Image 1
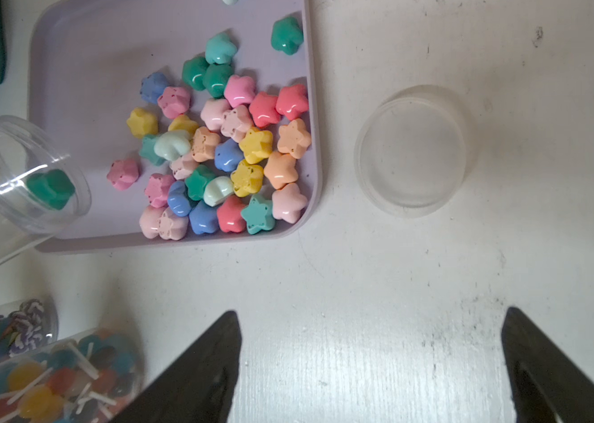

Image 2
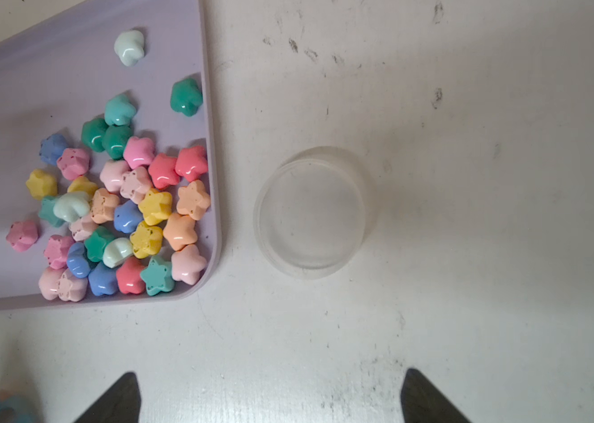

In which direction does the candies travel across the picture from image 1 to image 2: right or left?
left
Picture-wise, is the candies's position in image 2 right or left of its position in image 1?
left
